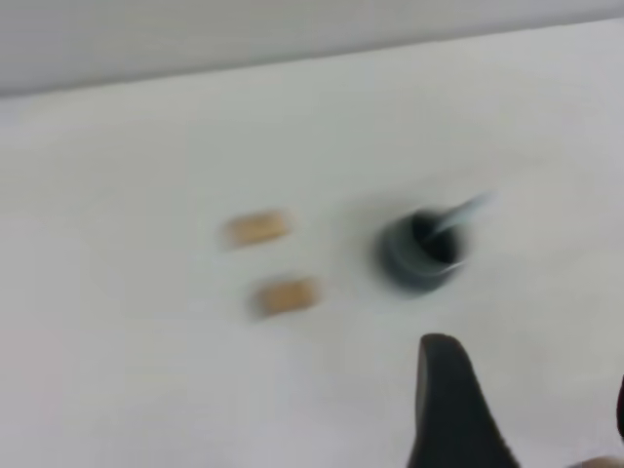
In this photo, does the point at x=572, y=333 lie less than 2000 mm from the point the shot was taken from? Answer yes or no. Yes
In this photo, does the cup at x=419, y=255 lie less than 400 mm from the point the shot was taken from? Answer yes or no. No
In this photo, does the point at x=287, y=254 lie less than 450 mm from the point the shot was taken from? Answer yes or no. No
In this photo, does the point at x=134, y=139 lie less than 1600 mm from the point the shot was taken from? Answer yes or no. Yes
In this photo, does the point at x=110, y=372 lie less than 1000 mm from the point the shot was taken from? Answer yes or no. Yes
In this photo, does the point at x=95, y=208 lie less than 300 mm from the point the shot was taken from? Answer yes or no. No
